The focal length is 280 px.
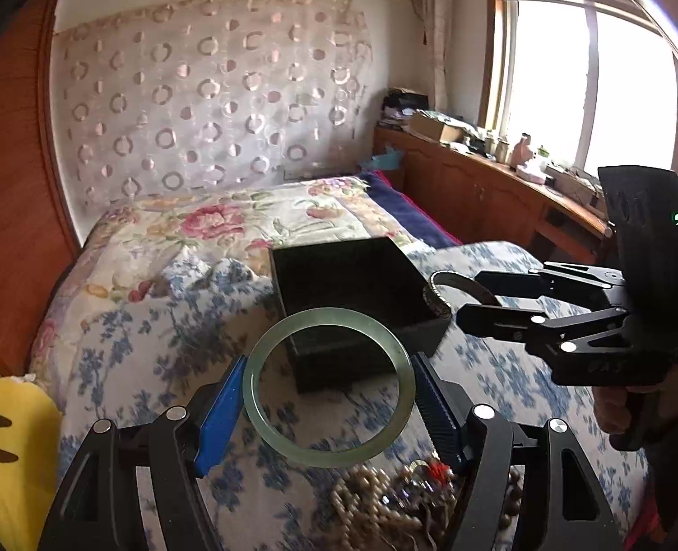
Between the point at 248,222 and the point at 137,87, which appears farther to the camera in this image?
the point at 137,87

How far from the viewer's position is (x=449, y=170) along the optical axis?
1511 mm

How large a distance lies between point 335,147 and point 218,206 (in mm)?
1232

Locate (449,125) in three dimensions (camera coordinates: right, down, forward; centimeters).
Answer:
(69.4, -94.3, 146.0)

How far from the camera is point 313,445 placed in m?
0.170

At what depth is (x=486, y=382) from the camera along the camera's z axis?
0.217m

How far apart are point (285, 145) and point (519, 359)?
2.018m

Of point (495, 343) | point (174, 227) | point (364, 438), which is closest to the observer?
point (364, 438)

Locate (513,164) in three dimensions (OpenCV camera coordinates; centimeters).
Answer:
(102.2, -65.5, 129.8)

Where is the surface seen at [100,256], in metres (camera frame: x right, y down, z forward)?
(-0.818, -0.075, 0.692)

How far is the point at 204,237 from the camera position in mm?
908

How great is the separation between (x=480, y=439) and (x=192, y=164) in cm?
207.4

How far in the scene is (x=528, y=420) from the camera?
18.2 centimetres

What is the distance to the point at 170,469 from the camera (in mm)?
46

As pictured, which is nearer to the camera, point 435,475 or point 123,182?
point 435,475

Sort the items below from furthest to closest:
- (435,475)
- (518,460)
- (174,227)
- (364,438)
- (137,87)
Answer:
(137,87) > (174,227) > (364,438) > (435,475) > (518,460)

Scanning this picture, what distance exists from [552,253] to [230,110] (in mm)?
2124

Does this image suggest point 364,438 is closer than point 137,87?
Yes

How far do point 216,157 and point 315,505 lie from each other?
202.9cm

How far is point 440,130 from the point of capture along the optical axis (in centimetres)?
150.0

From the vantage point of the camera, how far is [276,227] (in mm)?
1000

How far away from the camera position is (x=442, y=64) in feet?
5.036

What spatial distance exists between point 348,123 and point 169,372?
215.2 cm
